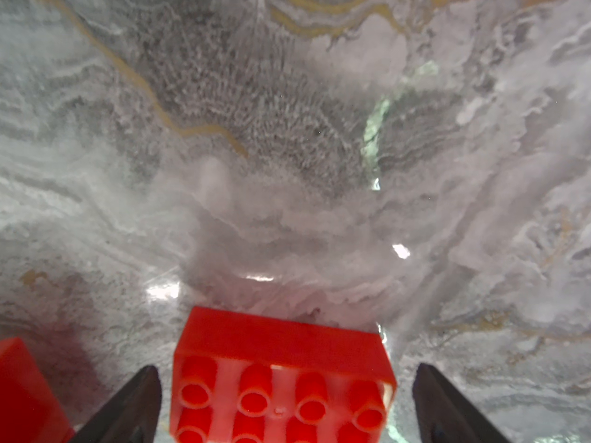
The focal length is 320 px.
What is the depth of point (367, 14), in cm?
7.7
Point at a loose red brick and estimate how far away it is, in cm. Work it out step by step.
Position in the image: (283, 387)
Edges: (172, 375), (390, 408)
Span in pixels = √((390 − 172)² + (408 − 375)²) = 220 px
True span ≈ 6.1 cm
Distance from the camera = focal length × true span / span in pixels = 320 × 6.1 / 220 = 8.9 cm
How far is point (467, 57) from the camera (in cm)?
8.0
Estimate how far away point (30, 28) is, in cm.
7.8
